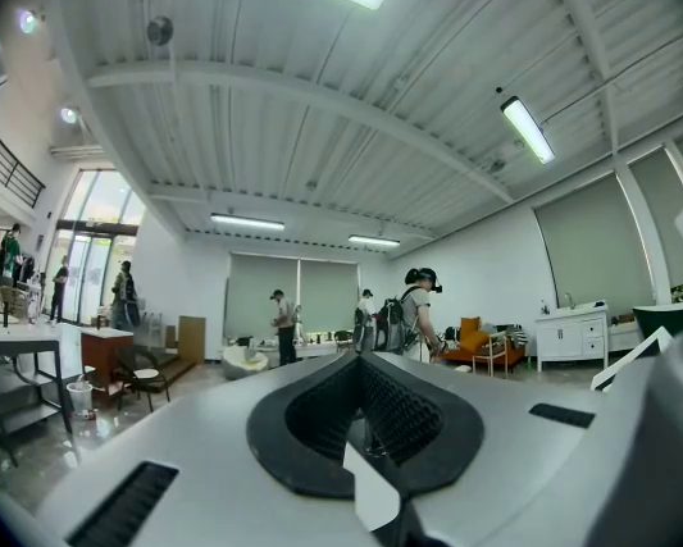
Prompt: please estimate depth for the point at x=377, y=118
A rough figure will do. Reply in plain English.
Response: The depth is 138 cm.

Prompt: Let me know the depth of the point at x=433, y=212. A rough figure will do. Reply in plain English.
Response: It's roughly 341 cm from the lens.

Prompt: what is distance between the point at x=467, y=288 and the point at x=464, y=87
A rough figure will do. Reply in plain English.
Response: Roughly 363 cm in a straight line.

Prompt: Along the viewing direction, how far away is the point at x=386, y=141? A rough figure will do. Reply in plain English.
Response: Depth: 185 cm.

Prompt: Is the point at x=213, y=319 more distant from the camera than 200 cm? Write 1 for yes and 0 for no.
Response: 1

